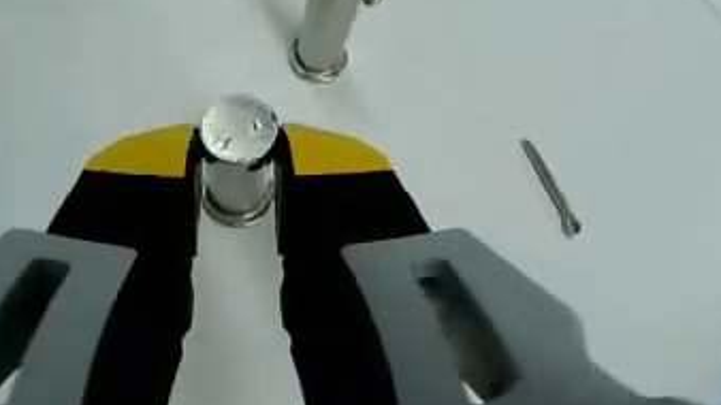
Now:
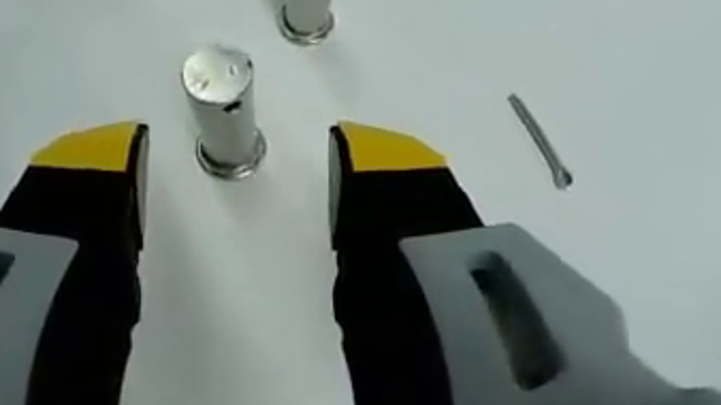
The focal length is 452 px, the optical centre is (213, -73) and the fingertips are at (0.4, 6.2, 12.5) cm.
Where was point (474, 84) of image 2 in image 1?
[487, 127]
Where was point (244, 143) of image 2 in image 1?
[257, 193]
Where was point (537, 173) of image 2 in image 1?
[546, 221]
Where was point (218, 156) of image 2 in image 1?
[228, 205]
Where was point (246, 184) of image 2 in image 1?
[253, 230]
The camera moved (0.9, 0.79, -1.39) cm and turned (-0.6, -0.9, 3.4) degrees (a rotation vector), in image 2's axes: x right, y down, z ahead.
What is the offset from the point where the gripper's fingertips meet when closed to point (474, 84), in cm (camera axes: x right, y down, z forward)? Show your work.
Same point in image 1: (487, 127)
Lens distortion: too large to triangulate
Depth ≈ 16.7 cm
Right of the camera ≈ 11.6 cm
Down from the camera ≈ 6.9 cm
Offset = (right, down, depth) - fingertips = (11.6, 6.9, 16.7) - (0.4, 6.2, 12.5) = (11.2, 0.7, 4.2) cm
Between the fingers? no
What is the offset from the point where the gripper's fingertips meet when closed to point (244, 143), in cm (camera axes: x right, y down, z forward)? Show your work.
Same point in image 1: (257, 193)
Lens distortion: too large to triangulate
Depth ≈ 13.7 cm
Right of the camera ≈ 1.0 cm
Down from the camera ≈ 7.1 cm
Offset = (right, down, depth) - fingertips = (1.0, 7.1, 13.7) - (0.4, 6.2, 12.5) = (0.6, 0.9, 1.2) cm
Between the fingers? maybe
